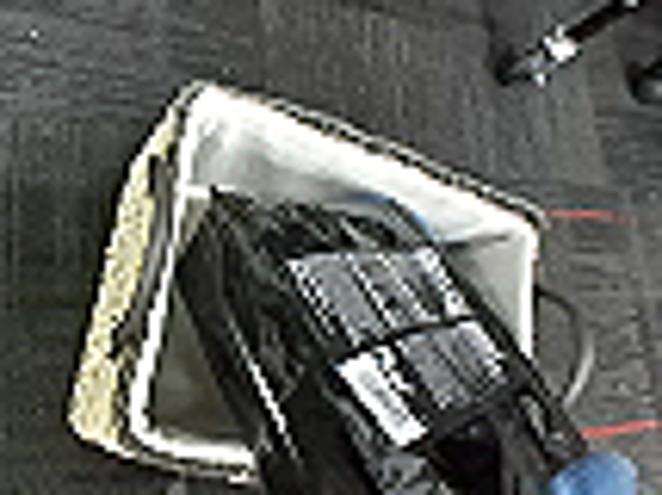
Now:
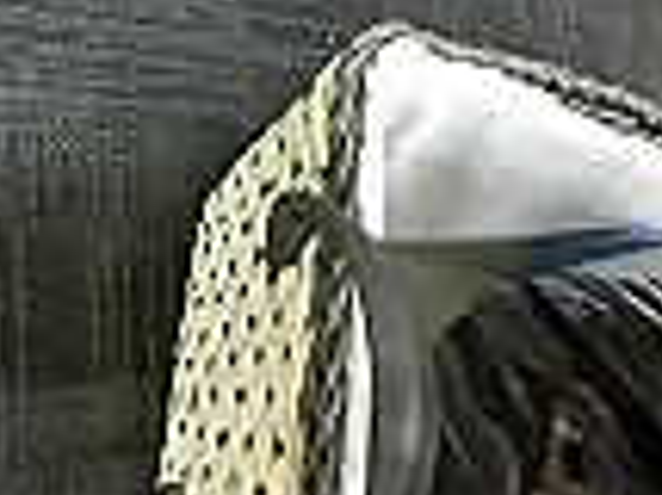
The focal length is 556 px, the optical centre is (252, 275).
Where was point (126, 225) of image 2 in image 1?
[82, 178]
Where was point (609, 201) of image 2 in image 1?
[346, 176]
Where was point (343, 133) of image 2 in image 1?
[176, 132]
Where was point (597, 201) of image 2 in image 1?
[340, 176]
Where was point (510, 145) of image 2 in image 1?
[278, 144]
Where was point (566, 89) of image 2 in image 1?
[300, 116]
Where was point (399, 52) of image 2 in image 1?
[207, 93]
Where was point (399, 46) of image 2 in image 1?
[207, 90]
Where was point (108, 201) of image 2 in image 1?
[72, 163]
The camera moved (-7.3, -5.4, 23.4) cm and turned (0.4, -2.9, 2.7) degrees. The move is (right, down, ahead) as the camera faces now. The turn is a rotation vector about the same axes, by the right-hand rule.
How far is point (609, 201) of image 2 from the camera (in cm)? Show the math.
Match in image 1: (346, 176)
Lens distortion: small
With the camera's turn undone = (346, 176) rotated by (-0.4, 2.9, -2.7) degrees = (370, 174)
Disparity in x = 370 - 609 = -239 px
Pixels from centre = 370 - 252 = 118 px
Depth = (focal length * move right - pixels from centre * move ahead) / disparity = (556 * (-7.3) - 118 * 23.4) / (-239) = (-4058.8 - 2761.2) / (-239) = -6820 / (-239) = 28.5 cm
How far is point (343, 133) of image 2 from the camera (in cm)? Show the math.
Match in image 1: (176, 132)
Lens distortion: small
With the camera's turn undone = (176, 132) rotated by (-0.4, 2.9, -2.7) degrees = (198, 140)
Disparity in x = 198 - 343 = -145 px
Pixels from centre = 198 - 252 = -54 px
Depth = (focal length * move right - pixels from centre * move ahead) / disparity = (556 * (-7.3) - (-54) * 23.4) / (-145) = (-4058.8 - (-1263.6)) / (-145) = -2795.2 / (-145) = 19.3 cm
